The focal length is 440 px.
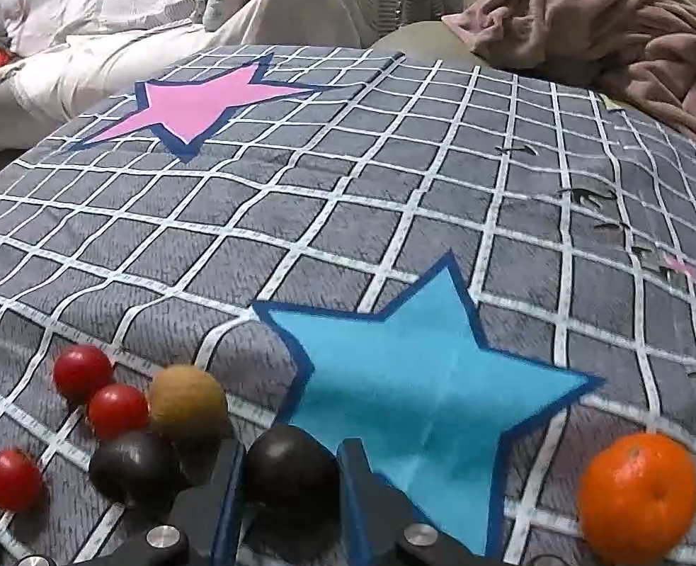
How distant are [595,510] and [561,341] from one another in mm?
74

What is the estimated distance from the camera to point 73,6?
1.47 meters

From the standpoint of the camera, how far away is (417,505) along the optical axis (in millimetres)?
114

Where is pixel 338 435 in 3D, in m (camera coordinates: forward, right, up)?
(0.129, -0.002, -0.047)

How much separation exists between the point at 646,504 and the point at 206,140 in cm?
30.8

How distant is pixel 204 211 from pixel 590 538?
221 millimetres

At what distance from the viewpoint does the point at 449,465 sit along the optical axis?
122mm

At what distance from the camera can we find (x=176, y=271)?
0.618 ft

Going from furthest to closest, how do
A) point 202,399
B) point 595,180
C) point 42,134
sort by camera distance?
1. point 42,134
2. point 595,180
3. point 202,399

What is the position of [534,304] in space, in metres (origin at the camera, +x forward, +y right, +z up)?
(0.169, 0.077, -0.007)

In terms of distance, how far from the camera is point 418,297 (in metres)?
0.17

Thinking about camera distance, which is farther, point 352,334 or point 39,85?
point 39,85

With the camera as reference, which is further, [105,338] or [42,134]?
[42,134]

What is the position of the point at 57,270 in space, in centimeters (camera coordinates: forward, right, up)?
(19.6, -15.3, 1.1)

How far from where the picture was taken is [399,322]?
0.16 metres

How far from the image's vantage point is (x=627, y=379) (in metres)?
0.14

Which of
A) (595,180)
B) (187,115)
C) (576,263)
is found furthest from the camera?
(187,115)

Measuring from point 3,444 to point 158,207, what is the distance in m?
0.15

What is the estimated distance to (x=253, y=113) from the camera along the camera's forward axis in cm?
31.5

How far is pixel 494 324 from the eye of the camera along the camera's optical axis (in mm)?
163

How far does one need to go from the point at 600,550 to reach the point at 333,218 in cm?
17.8

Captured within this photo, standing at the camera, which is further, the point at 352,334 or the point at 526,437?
the point at 352,334

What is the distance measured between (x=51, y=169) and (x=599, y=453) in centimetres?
39.0
